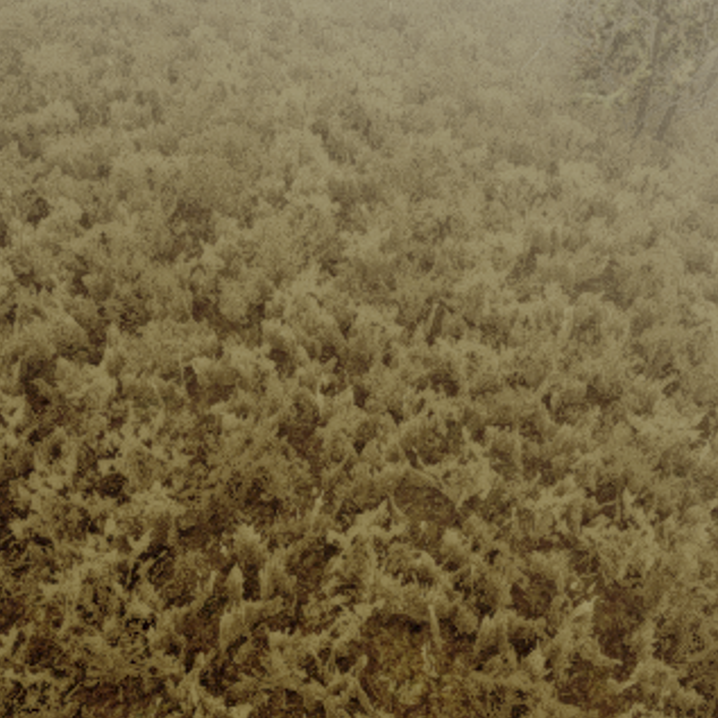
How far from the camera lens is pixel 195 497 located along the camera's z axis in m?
5.21

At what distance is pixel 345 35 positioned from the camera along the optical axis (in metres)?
10.2

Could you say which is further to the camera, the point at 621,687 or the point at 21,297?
the point at 21,297

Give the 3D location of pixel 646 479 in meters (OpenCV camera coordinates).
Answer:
(2.16, 0.89, 5.30)

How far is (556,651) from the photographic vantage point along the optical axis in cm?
487

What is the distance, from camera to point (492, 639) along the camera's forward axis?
4.95m

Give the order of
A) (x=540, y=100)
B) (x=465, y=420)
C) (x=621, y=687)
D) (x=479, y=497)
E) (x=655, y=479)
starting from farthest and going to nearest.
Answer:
(x=540, y=100)
(x=465, y=420)
(x=479, y=497)
(x=655, y=479)
(x=621, y=687)

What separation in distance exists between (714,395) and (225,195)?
5077mm

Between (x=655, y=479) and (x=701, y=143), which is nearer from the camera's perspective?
(x=655, y=479)

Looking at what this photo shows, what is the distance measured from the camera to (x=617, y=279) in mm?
7488

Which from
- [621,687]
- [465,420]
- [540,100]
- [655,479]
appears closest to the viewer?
[621,687]

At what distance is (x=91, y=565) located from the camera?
4629 millimetres

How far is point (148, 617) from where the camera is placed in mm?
4681

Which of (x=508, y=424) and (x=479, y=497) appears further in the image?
(x=508, y=424)

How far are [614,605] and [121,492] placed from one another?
3487 millimetres

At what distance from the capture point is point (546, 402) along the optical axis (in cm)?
635

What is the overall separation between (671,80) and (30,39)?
8.05m

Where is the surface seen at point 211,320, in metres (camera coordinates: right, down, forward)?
(-1.23, -0.39, 6.77)

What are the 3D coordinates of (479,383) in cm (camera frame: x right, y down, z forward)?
(110, 20, 645)

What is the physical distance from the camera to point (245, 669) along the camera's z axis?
4.93 meters

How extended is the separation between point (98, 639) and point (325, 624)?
136 cm

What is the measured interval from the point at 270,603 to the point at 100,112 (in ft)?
20.5

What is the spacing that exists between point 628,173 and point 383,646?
20.9ft
